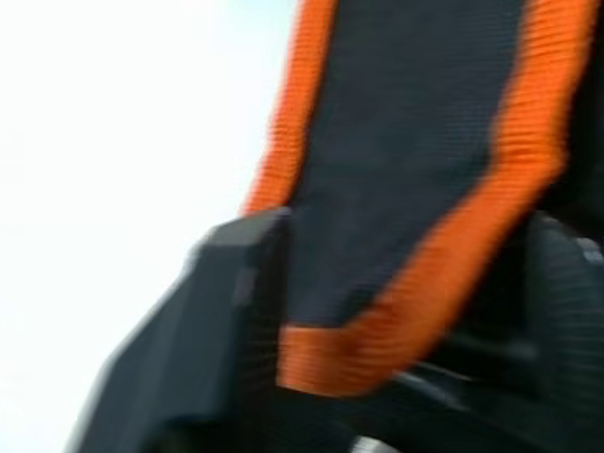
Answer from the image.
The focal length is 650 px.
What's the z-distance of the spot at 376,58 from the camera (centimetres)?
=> Roughly 13.3 cm from the viewpoint.
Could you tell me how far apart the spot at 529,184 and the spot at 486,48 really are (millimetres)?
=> Around 31 mm.
